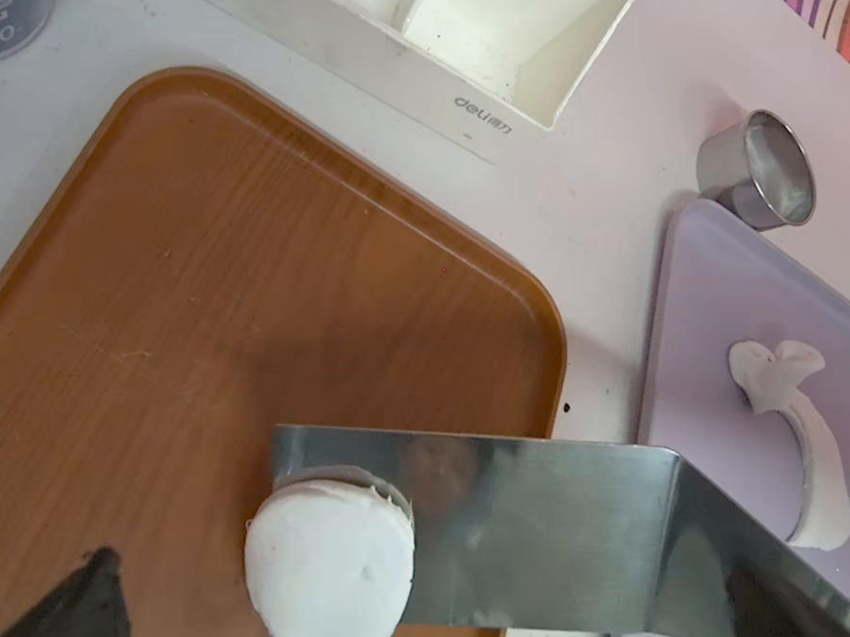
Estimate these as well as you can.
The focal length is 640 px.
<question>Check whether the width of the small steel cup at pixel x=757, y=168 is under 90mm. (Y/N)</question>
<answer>Y</answer>
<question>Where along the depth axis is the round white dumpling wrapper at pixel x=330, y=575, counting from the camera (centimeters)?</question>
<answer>19.6cm</answer>
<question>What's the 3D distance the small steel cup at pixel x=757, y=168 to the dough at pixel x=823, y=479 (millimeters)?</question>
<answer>183mm</answer>
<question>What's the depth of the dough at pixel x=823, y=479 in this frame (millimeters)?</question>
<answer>392mm</answer>
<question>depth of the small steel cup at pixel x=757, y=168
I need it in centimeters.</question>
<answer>38.9cm</answer>
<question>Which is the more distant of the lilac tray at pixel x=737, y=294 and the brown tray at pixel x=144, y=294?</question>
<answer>the lilac tray</answer>
